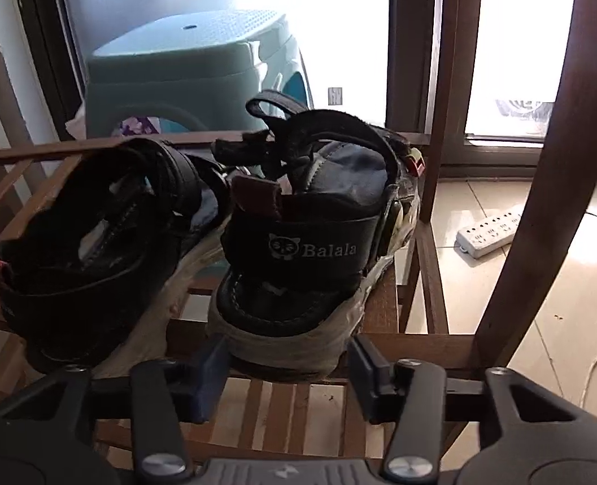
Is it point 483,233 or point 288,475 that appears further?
point 483,233

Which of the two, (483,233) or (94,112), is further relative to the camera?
(483,233)

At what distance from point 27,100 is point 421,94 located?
996 millimetres

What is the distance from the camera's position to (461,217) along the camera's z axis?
1.002m

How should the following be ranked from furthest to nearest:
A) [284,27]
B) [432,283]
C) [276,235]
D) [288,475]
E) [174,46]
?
[284,27]
[174,46]
[432,283]
[276,235]
[288,475]

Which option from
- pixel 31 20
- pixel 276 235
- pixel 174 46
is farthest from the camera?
pixel 31 20

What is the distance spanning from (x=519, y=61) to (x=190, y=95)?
0.868 meters

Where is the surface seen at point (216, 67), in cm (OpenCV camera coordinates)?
(-11.1, -23.8, 52.9)

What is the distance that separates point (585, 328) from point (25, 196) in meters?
1.372

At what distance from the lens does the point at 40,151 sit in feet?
1.321

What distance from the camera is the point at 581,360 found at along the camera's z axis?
2.166 feet

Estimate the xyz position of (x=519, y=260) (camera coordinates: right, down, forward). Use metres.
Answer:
(0.091, 0.007, 0.157)

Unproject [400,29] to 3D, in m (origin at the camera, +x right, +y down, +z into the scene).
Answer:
(0.237, -0.490, 0.861)

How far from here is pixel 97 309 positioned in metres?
0.164

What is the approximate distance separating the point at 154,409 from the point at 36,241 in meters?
0.144

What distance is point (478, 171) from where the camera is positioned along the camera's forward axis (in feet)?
3.640

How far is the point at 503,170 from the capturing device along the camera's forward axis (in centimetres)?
110.7

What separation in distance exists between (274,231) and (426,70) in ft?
3.019

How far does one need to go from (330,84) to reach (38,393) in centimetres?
102.3

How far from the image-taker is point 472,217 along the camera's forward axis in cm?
100.0

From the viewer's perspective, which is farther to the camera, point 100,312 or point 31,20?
point 31,20

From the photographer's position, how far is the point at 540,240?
14.0cm

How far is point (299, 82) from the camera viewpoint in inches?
29.17
